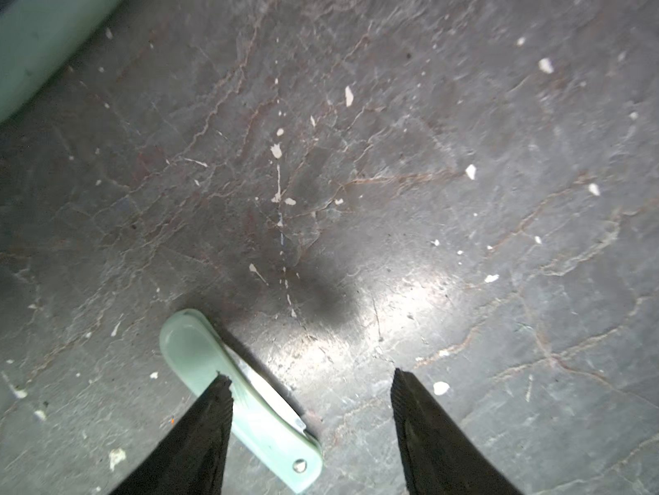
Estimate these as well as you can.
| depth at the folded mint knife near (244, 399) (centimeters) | 12.2 |
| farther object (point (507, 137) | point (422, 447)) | point (507, 137) |
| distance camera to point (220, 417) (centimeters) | 8.5 |
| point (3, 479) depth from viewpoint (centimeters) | 12.4 |
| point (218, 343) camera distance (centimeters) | 11.7 |
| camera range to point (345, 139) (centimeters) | 11.4 |
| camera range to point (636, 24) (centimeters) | 11.8 |
